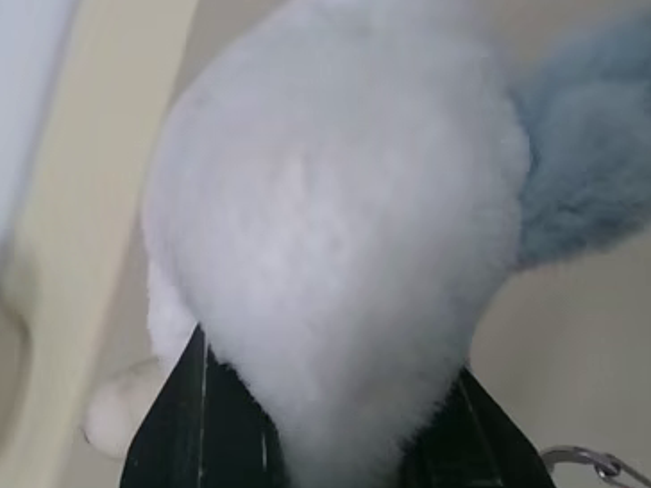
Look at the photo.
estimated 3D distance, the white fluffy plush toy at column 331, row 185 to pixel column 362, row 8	3.9 cm
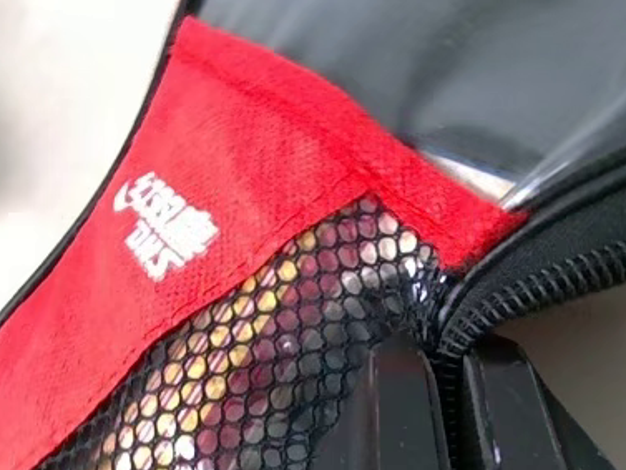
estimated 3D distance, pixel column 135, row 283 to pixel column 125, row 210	1.9 cm
